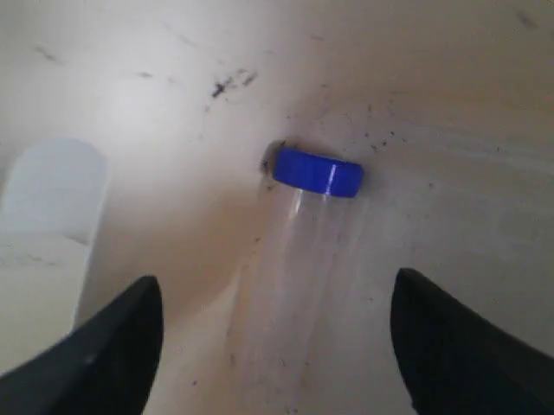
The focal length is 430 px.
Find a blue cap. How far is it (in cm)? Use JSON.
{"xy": [322, 175], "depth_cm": 15.9}
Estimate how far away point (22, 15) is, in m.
0.088
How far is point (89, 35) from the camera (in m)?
0.099
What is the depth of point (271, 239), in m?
0.186
